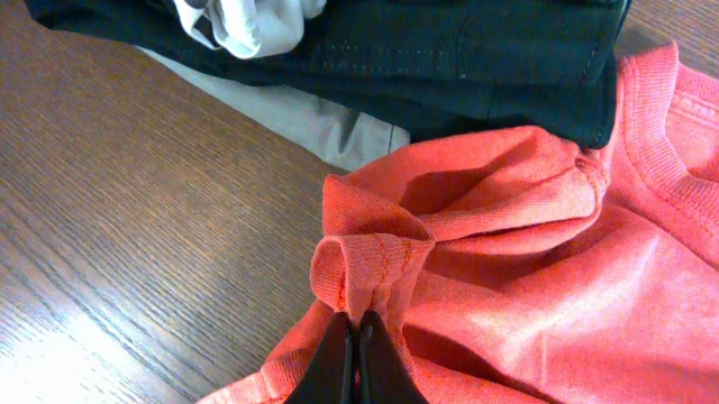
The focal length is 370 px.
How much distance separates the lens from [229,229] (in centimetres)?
18.0

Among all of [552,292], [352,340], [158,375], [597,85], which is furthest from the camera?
[158,375]

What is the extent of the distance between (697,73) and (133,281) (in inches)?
11.16

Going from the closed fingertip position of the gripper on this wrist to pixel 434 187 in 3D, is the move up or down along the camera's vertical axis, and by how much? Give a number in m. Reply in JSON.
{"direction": "up", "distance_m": 0.040}

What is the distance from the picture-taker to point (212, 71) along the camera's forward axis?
16.5cm

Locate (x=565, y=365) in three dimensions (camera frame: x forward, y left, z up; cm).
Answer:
(15.1, -8.6, -6.8)

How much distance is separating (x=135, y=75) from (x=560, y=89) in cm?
20.4

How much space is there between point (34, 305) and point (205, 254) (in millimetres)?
90

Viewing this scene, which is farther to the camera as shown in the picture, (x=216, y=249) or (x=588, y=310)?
(x=216, y=249)

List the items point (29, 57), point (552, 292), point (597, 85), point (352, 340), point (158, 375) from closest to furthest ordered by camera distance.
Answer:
point (352, 340), point (597, 85), point (552, 292), point (158, 375), point (29, 57)

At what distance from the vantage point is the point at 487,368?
153 mm

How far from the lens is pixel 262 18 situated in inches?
4.89

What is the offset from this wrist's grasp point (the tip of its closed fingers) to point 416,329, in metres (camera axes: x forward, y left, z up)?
(0.056, -0.024, -0.019)

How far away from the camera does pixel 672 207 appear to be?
0.157 meters

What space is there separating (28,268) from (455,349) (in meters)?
0.212

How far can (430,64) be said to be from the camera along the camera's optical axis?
0.412 feet

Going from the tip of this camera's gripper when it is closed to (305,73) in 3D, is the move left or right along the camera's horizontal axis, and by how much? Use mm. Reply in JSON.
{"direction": "left", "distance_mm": 21}

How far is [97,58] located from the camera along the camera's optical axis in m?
0.196

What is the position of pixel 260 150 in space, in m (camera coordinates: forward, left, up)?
(0.184, 0.051, 0.026)

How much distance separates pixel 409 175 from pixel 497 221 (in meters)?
0.039

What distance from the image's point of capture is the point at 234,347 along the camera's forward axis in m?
0.172

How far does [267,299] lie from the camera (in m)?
0.174

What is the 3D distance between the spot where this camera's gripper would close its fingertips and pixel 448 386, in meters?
0.070

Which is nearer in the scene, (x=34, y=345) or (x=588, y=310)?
(x=588, y=310)

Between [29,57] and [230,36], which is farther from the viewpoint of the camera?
[29,57]

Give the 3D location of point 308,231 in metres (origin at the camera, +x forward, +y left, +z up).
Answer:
(0.177, 0.025, -0.014)

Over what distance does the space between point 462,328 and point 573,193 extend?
0.069m
